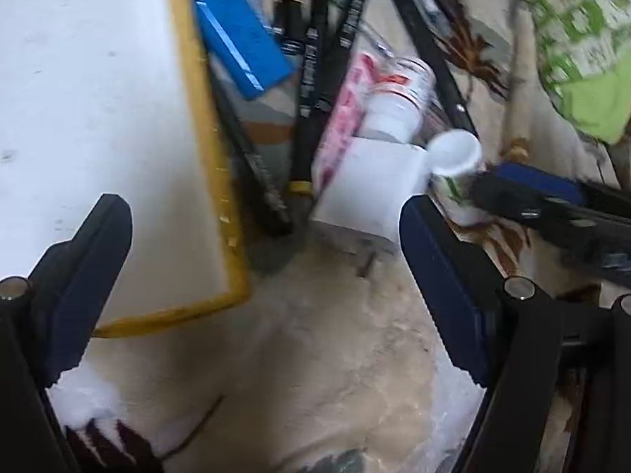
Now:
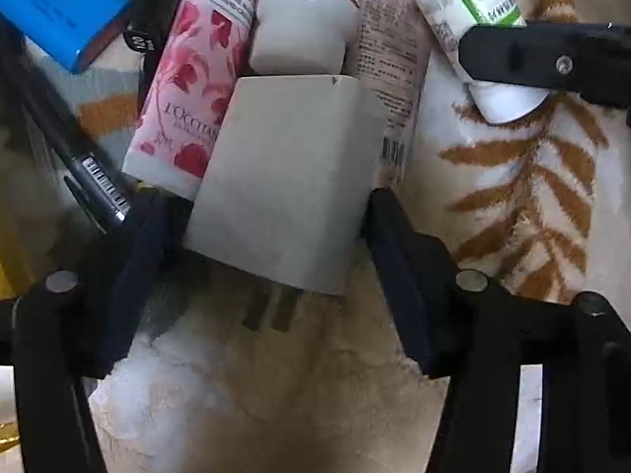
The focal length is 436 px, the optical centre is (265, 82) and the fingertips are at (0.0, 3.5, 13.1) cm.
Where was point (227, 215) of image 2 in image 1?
[346, 210]
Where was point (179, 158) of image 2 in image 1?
[323, 175]
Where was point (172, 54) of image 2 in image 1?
[338, 115]
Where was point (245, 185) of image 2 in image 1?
[360, 193]
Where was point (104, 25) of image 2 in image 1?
[278, 78]
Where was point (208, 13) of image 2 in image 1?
[356, 99]
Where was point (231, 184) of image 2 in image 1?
[352, 194]
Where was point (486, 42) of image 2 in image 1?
[488, 185]
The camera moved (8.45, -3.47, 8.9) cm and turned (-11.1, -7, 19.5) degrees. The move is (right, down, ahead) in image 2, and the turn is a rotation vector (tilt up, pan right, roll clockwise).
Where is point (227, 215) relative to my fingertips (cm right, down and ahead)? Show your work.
In image 1: (346, 210)
Lens distortion: small
Without the rotation = (346, 210) rotated by (11.1, 7, -19.5) degrees = (423, 83)
Disparity in x = 423 - 227 = 196 px
Pixels from centre = 423 - 265 = 158 px
Depth = (focal length * move right - pixels from centre * move ahead) / disparity = (436 * 8.45 - 158 * 8.9) / 196 = (3684.2 - 1406.2) / 196 = 2278 / 196 = 11.6 cm
Right of the camera: about -1.0 cm
Down from the camera: about 3.7 cm
From the fingertips = (right, down, depth) - fingertips = (-1.0, 3.7, 11.6) - (0.0, 3.5, 13.1) = (-1.0, 0.2, -1.5) cm
Would closing now pinch that exact spot? yes
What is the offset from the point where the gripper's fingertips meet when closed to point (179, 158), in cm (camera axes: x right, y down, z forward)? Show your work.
In image 1: (323, 175)
Lens distortion: small
Without the rotation = (323, 175) rotated by (11.1, 7, -19.5) degrees = (390, 58)
Disparity in x = 390 - 179 = 211 px
Pixels from centre = 390 - 265 = 125 px
Depth = (focal length * move right - pixels from centre * move ahead) / disparity = (436 * 8.45 - 125 * 8.9) / 211 = (3684.2 - 1112.5) / 211 = 2571.7 / 211 = 12.2 cm
Right of the camera = (x - centre x) * depth / focal length = (179 - 265) * 12.2 / 436 = -2.4 cm
Down from the camera = (y - centre y) * depth / focal length = (158 - 82) * 12.2 / 436 = 2.1 cm
From the fingertips = (right, down, depth) - fingertips = (-2.4, 2.1, 12.2) - (0.0, 3.5, 13.1) = (-2.4, -1.4, -0.9) cm
Would closing now pinch that exact spot? maybe
